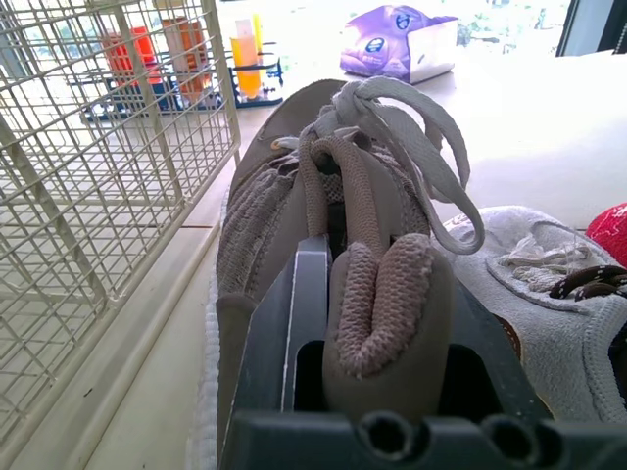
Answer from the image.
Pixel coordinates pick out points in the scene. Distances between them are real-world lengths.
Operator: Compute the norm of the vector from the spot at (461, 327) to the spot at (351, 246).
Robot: approx. 2.5 centimeters
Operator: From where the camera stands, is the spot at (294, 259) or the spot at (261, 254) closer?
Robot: the spot at (294, 259)
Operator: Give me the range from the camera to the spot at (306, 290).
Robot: approx. 6.7 centimeters
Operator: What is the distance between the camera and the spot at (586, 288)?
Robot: approx. 13.0 centimeters
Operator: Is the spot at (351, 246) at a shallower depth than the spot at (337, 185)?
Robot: yes
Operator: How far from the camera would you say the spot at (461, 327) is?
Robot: approx. 6.2 centimeters
